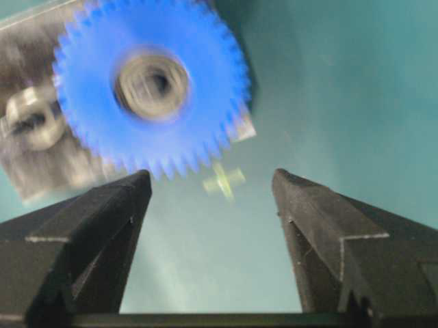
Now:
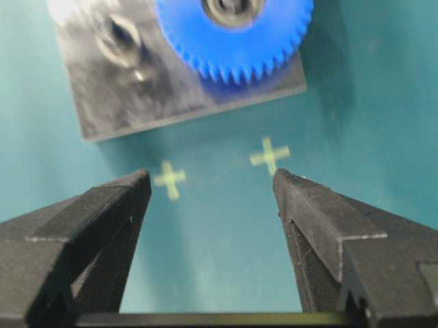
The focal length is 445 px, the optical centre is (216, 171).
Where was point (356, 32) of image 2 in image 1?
[311, 43]
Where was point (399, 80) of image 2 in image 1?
[360, 93]
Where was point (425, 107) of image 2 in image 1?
[388, 120]
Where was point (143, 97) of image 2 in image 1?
[77, 155]
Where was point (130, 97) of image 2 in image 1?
[64, 156]
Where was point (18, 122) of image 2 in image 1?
out of view
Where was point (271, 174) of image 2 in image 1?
[227, 198]
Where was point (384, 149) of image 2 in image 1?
[344, 165]
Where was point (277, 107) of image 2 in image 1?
hidden
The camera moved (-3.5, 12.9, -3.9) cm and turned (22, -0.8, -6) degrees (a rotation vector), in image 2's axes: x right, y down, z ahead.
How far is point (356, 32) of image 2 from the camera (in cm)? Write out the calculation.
Same point in image 1: (311, 43)
Lens distortion: small
Without the rotation = (311, 43) rotated by (-22, 0.8, 6) degrees = (318, 228)
Shift in y = 228 − 32 = 196 px
Pixels from centre = 228 − 171 = 57 px
Depth = (focal length × move down − pixels from centre × move ahead) / shift = (445 × 12.9 − 57 × (-3.9)) / 196 = (5740.5 − (-222.3)) / 196 = 5962.8 / 196 = 30.4 cm
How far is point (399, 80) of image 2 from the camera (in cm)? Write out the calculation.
Same point in image 1: (360, 93)
Lens distortion: small
Without the rotation = (360, 93) rotated by (-22, 0.8, 6) degrees = (367, 282)
Shift in y = 282 − 80 = 202 px
Pixels from centre = 282 − 171 = 111 px
Depth = (focal length × move down − pixels from centre × move ahead) / shift = (445 × 12.9 − 111 × (-3.9)) / 202 = (5740.5 − (-432.9)) / 202 = 6173.4 / 202 = 30.6 cm
